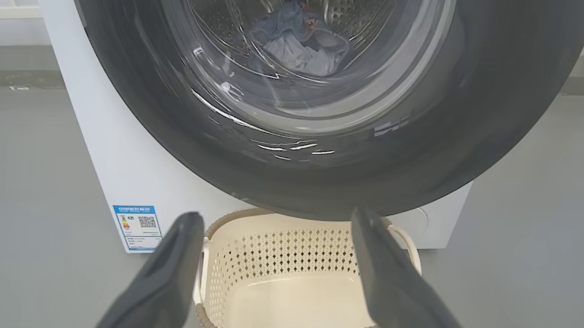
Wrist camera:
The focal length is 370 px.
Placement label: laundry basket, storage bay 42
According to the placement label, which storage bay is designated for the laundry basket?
Storage bay 42.
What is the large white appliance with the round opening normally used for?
It is normally used for washing laundry.
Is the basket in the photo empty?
Yes, it is empty.
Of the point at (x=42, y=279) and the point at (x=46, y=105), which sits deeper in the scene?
point at (x=46, y=105)
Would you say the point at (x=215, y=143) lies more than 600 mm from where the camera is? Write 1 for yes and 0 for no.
0
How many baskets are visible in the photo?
There is one basket visible.
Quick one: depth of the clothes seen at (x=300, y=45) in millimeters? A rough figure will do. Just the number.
559
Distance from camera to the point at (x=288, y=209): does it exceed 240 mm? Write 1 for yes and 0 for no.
1
